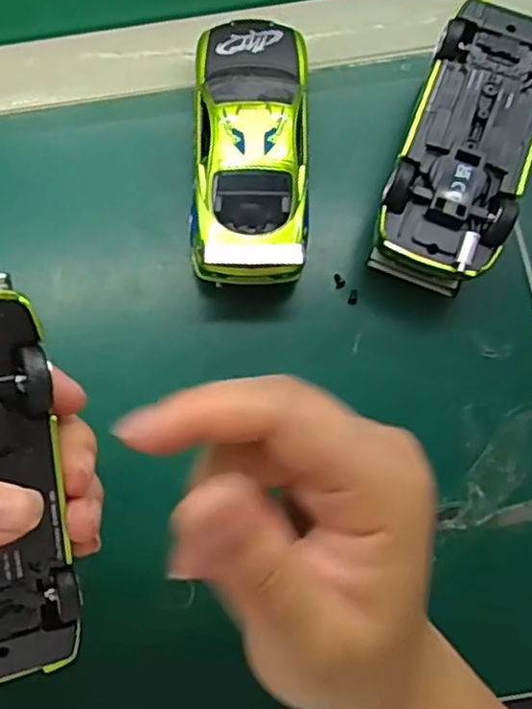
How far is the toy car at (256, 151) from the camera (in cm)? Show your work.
Edges: (249, 19), (248, 285)
True span ≈ 12.2 cm
Apparent span = √((249 − 248)² + (285 − 19)²) = 266 px
Focal length ≈ 680 px
Distance from the camera = focal length × true span ÷ apparent span = 680 × 12.2 ÷ 266 = 31.2 cm
